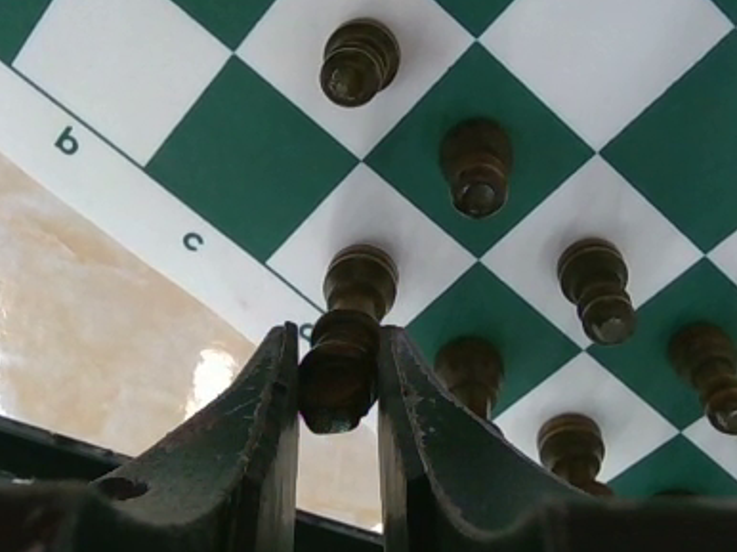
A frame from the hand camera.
Need depth of pixel (14, 264) from the camera.
a) 0.756 m b) 0.195 m c) 0.384 m
b) 0.195 m
Need depth of pixel (102, 6) from the camera.
a) 0.464 m b) 0.160 m c) 0.093 m d) 0.272 m
b) 0.160 m
Need depth of pixel (226, 27) from the camera.
a) 0.159 m b) 0.081 m
a) 0.159 m
Need depth of pixel (617, 537) from the camera.
a) 0.034 m b) 0.017 m
a) 0.034 m
Need depth of pixel (373, 84) from the camera.
a) 0.138 m b) 0.084 m
a) 0.138 m
